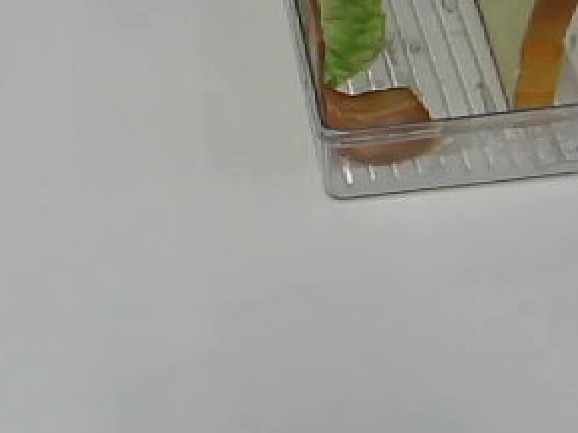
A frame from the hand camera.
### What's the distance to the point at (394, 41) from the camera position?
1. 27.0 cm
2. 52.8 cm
2.

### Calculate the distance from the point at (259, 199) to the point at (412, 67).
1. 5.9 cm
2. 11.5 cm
2.

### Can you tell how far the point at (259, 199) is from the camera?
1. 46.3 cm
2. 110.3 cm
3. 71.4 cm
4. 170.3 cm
1.

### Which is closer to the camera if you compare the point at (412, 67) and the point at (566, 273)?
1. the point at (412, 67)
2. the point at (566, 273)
2.

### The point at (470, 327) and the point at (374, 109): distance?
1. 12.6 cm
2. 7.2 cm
1.

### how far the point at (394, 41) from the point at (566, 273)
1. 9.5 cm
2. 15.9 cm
2.

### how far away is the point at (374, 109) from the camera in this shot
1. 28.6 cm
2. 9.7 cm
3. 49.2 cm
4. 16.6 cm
3.

